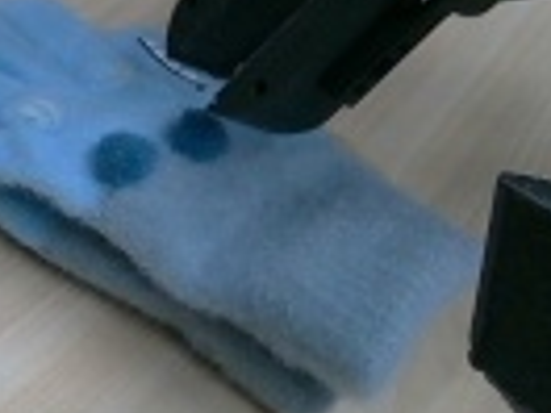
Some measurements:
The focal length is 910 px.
How far into the scene is point x=85, y=398, counting from the camera? Give it in centimetres. ~16.9 cm
Along the viewing direction, how far away is point x=502, y=89? Give it in centimetres. ~33.0 cm
Quick one: depth of point x=60, y=239? Give it in centimetres. ~17.9 cm
Distance from point x=214, y=302 to point x=127, y=143? Give it in centimetres. ~3.6 cm
Camera distance of point x=127, y=143? Give it in centimetres. ~18.0 cm
How far away from the viewer does point x=194, y=148 sit? Give it in centimetres. ~18.6 cm
What's the 3D distance point x=194, y=148 to point x=502, y=89? Give it in centimetres. ~17.3 cm
what is distance between point x=85, y=398 and point x=60, y=239
Give it in centimetres. ~3.2 cm
